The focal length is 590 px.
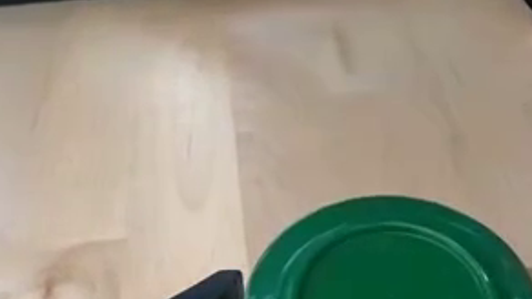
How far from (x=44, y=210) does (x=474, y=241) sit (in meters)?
0.21

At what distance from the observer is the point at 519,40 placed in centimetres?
32.5

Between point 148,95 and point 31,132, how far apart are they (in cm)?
5.7

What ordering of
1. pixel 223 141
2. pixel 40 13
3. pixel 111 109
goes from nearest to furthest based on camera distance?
pixel 223 141 < pixel 111 109 < pixel 40 13

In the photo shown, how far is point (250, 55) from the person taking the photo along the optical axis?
33.4 centimetres

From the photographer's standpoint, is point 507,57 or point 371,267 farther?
point 507,57

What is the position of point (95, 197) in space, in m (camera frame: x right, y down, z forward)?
(-0.071, 0.021, 0.261)

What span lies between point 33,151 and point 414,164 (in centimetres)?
17.4

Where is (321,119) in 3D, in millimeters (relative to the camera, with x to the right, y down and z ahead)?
(28, -14, 288)

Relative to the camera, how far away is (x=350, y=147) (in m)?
0.27

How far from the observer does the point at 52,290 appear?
226mm

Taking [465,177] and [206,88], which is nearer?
[465,177]

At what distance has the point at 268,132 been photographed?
0.931 ft

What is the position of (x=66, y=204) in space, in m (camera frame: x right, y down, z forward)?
(-0.082, 0.024, 0.260)

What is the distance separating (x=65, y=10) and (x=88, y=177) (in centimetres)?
15.7

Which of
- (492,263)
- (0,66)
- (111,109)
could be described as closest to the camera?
(492,263)

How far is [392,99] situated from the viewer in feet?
0.96

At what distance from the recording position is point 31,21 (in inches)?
14.99

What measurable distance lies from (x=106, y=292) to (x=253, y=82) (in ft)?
0.45

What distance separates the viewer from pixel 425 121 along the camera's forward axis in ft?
0.92

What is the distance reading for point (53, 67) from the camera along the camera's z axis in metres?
0.34

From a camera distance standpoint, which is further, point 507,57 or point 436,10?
point 436,10
